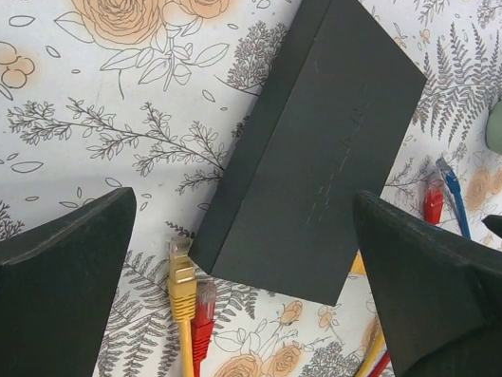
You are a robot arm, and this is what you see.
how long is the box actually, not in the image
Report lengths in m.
0.157 m
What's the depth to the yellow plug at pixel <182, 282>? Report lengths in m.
0.191 m
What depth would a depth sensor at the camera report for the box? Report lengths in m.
0.197 m
